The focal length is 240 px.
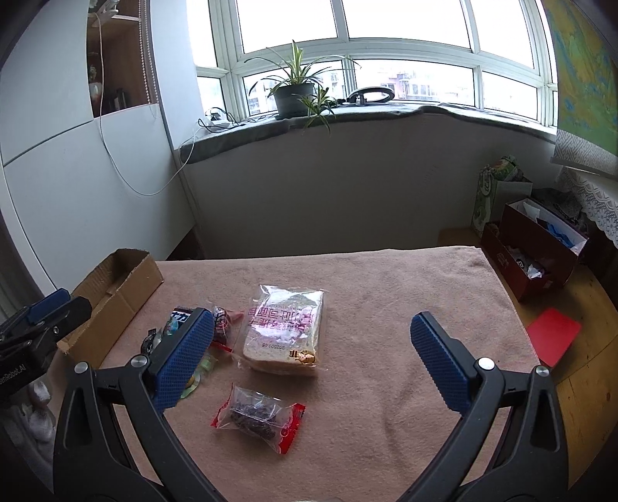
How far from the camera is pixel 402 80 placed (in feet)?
3.694

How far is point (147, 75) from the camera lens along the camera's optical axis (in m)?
0.527

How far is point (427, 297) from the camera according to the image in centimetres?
28.3

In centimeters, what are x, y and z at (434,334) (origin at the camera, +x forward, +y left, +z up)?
(8.3, -5.1, -3.7)

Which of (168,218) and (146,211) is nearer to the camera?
(146,211)

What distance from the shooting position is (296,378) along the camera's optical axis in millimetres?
223

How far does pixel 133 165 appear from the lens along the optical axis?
550 millimetres

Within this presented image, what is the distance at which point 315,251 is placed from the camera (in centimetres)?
91.7

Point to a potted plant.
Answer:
[294, 97]

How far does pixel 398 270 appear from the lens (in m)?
0.335

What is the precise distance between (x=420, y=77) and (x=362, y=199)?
1.067 metres

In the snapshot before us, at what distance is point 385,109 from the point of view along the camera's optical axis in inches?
25.35

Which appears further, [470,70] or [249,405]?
[470,70]

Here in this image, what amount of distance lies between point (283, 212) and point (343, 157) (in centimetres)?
28.5

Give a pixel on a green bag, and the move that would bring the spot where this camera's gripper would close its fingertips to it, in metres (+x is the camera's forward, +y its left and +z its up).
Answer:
(498, 185), offset (0.453, -0.615, 0.228)

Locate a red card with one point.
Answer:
(553,335)

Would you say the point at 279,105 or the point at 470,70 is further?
the point at 470,70

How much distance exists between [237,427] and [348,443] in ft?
0.332

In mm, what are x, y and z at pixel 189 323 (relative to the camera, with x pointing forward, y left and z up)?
(89, 52, -34)

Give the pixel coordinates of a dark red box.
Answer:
(537,251)

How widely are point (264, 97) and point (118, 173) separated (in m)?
1.106
